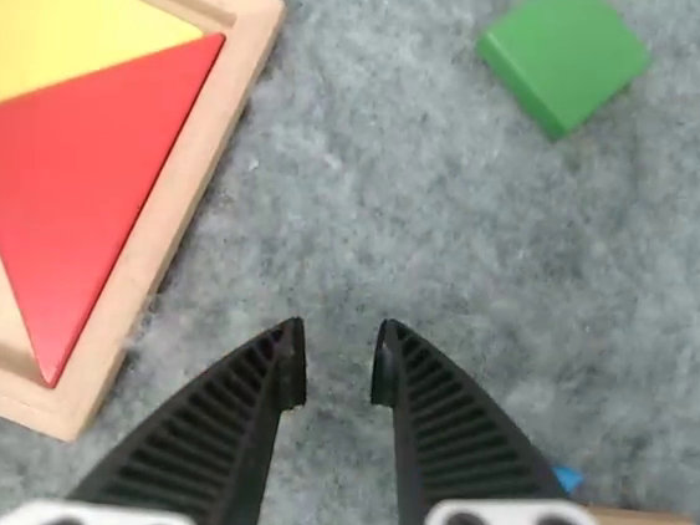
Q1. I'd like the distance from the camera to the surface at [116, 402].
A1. around 14.2 centimetres

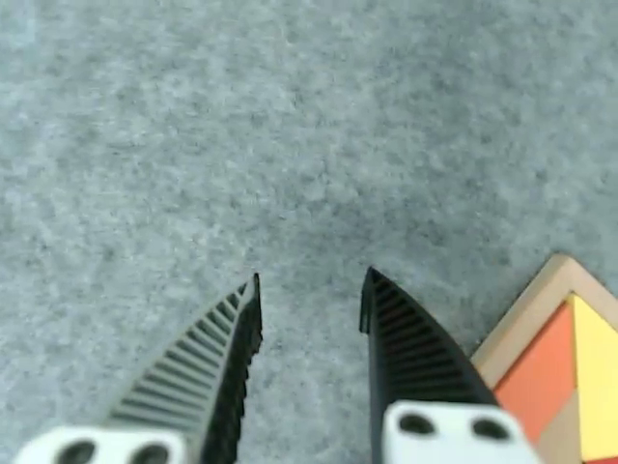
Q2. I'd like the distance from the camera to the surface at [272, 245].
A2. around 16.5 centimetres

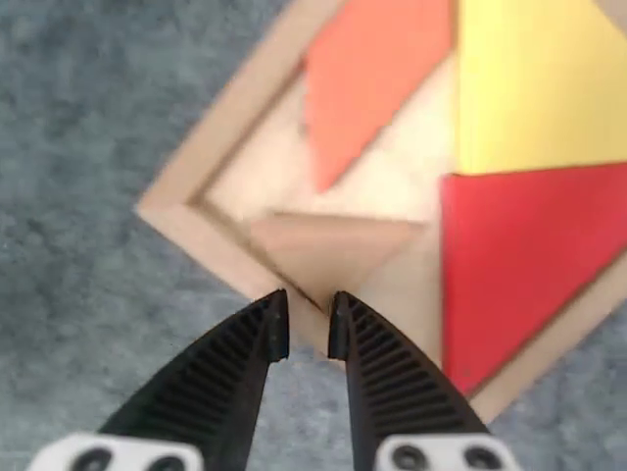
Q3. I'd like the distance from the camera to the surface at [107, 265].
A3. around 12.7 centimetres

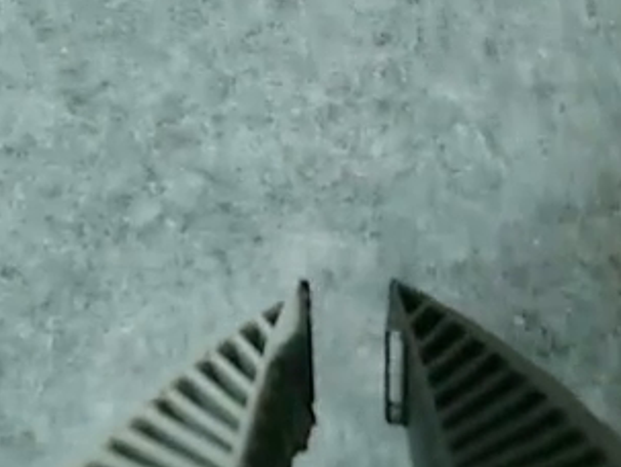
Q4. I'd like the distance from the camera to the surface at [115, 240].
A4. around 22.0 centimetres

